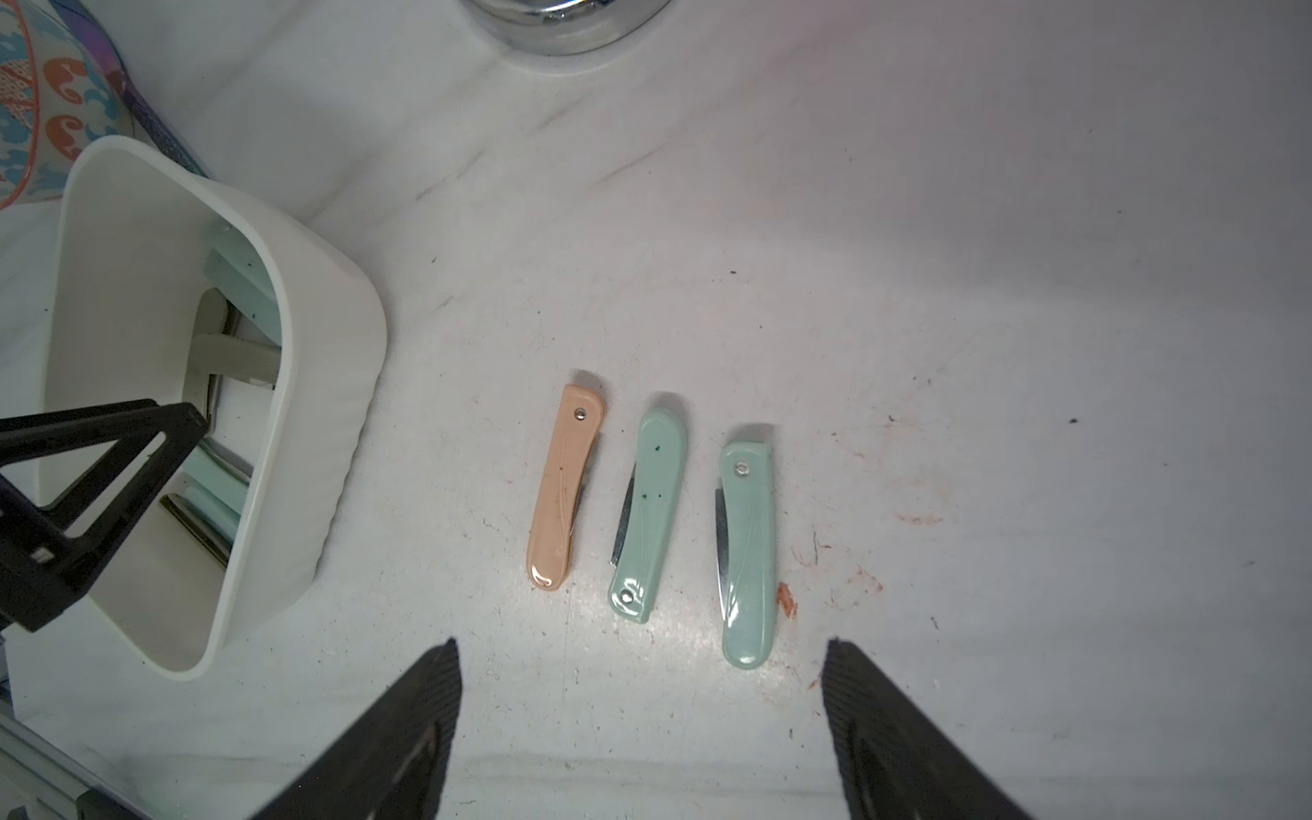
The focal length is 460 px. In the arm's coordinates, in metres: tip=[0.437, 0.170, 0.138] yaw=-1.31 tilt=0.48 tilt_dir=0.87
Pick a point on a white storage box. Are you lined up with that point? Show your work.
White storage box: at (139, 214)
Where the gripper would land: (714, 511)
Gap right in the image ≈ -0.304 m
Gap up in the image ≈ 0.136 m
Image right, in the arm's axes = (cos(yaw), sin(yaw)) = (cos(-1.31), sin(-1.31)) = (0.258, -0.966)
Image up, in the arm's axes = (-sin(yaw), cos(yaw)) = (0.966, 0.258)
Move = gap right × image right + gap up × image up = -0.304 × (0.258, -0.966) + 0.136 × (0.966, 0.258) = (0.053, 0.329) m
Target = tip + move = (0.437, 0.170) + (0.053, 0.329) = (0.490, 0.499) m
Distance to move = √(0.053² + 0.329²) = 0.333 m
Lined up (within 0.02 m)? 0.333 ≥ 0.02, so no
